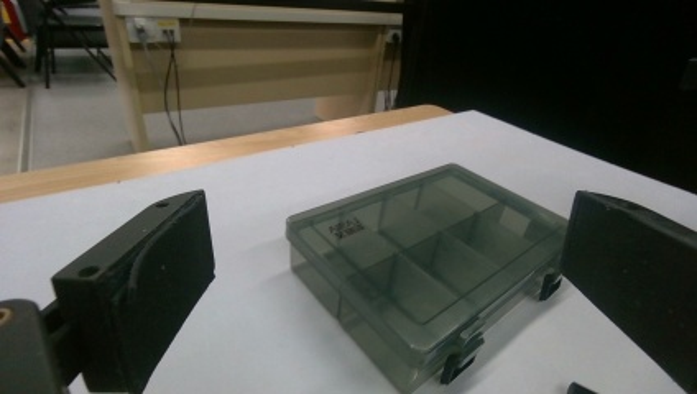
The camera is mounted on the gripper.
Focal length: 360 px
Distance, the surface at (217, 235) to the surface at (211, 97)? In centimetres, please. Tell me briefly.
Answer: That's roughly 139.0cm.
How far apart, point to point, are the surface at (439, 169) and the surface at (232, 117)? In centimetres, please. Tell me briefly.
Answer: Approximately 217.1cm.
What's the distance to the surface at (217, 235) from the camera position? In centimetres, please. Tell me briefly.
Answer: Close to 30.3cm.
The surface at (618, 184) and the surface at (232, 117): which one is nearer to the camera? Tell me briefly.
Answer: Looks like the surface at (618, 184).
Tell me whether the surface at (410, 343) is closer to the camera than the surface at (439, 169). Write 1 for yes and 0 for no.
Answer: 1
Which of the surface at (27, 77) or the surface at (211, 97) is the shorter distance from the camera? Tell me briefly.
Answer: Pretty sure it's the surface at (211, 97).
